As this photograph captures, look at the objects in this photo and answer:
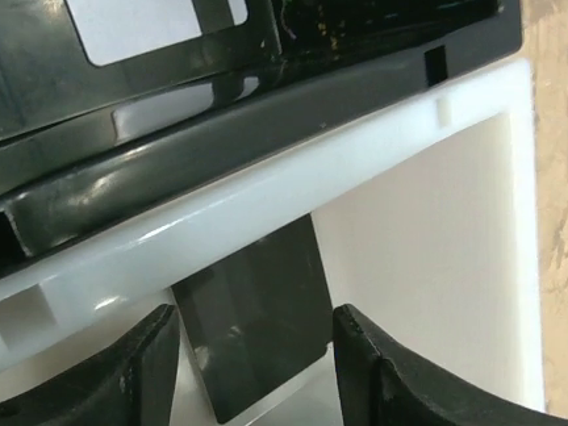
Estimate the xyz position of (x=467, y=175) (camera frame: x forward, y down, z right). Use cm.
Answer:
(13.9, -1.0, 4.8)

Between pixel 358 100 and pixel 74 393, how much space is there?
70mm

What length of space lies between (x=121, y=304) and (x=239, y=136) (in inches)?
1.21

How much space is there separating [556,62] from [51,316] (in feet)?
1.014

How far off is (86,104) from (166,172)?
0.252 ft

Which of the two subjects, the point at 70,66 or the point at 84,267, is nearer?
the point at 84,267

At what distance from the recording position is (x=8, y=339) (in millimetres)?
62

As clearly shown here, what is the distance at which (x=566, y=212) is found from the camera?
32.8 centimetres

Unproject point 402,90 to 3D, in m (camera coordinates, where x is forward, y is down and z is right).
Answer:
(0.103, -0.023, 0.023)

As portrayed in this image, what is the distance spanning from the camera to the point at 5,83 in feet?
0.409

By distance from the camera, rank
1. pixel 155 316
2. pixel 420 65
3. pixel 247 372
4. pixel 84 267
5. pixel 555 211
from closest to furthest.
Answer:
1. pixel 84 267
2. pixel 420 65
3. pixel 155 316
4. pixel 247 372
5. pixel 555 211

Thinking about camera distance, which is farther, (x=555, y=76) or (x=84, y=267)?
(x=555, y=76)

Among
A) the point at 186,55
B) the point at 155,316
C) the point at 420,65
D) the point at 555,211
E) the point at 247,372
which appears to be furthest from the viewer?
the point at 555,211

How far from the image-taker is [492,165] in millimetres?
133

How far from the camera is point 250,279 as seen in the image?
0.572 feet

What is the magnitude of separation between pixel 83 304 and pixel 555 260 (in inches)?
12.88

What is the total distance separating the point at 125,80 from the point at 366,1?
70 mm

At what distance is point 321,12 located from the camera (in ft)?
0.526

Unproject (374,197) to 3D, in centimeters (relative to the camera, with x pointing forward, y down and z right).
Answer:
(16.4, -0.4, 2.8)

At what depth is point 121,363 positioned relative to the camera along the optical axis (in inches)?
3.66

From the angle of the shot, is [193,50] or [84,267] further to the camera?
[193,50]

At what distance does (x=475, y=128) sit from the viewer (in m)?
0.132

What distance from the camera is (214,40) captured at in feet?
0.519
